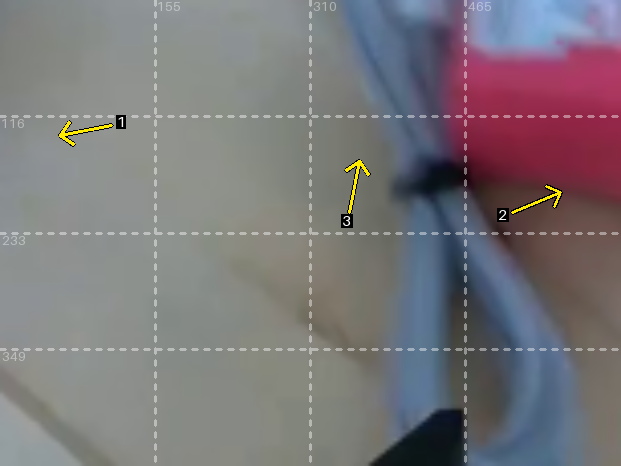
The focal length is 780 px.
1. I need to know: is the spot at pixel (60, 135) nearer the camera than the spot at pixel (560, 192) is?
no
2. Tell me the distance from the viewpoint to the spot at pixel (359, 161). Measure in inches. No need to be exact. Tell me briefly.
6 inches, roughly.
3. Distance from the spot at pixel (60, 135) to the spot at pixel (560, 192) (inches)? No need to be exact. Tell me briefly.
Somewhere around 4 inches.
